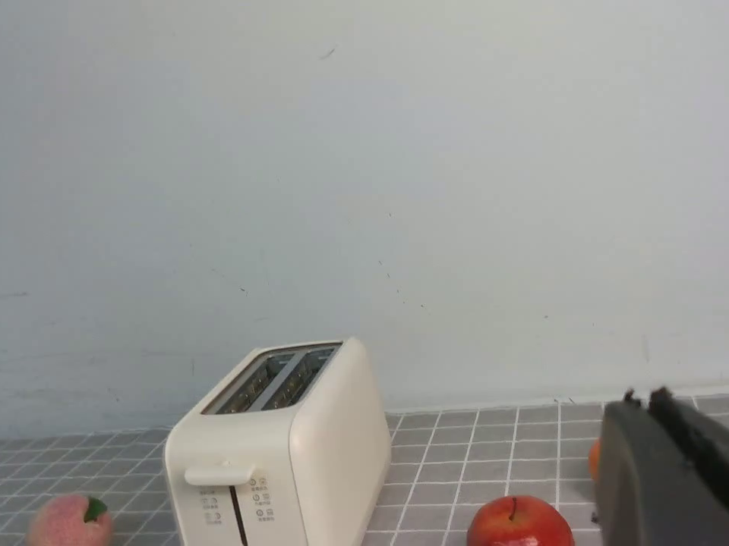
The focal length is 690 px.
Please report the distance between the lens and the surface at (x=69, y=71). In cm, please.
~85.6 cm

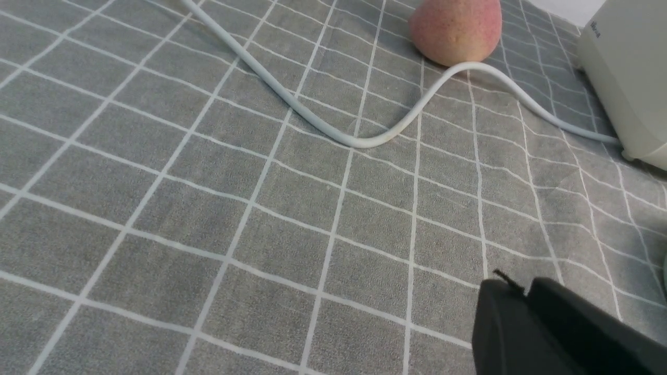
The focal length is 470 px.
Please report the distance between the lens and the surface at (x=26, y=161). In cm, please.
~20.0 cm

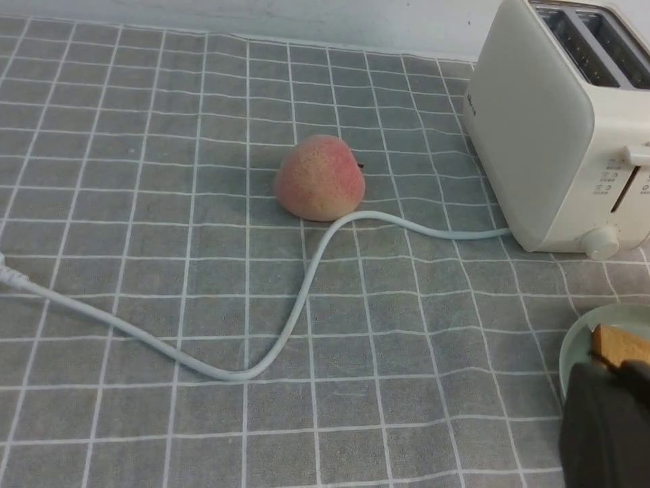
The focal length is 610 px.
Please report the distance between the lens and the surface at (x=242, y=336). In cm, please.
~45.7 cm

